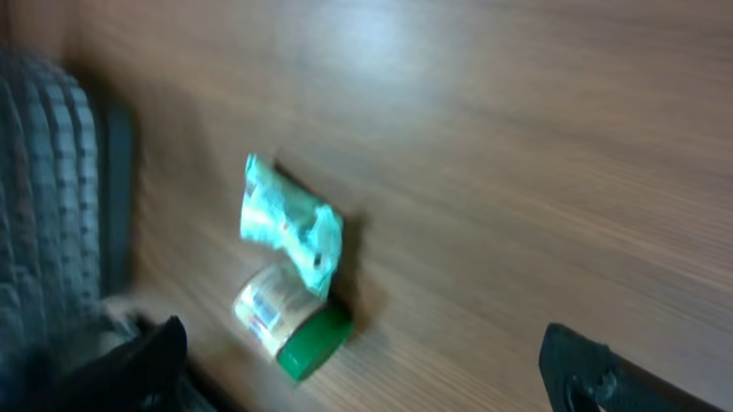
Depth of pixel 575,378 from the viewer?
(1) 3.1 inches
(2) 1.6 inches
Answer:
(1) 3.1 inches
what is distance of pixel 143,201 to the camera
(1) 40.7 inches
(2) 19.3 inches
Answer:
(2) 19.3 inches
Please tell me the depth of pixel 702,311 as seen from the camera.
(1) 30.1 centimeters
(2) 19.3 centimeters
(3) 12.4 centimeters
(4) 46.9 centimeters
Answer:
(2) 19.3 centimeters
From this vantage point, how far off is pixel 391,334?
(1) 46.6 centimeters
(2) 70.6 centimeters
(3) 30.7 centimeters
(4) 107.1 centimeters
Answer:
(3) 30.7 centimeters
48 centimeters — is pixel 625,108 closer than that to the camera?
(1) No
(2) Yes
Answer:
(2) Yes
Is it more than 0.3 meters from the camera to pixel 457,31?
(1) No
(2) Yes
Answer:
(1) No
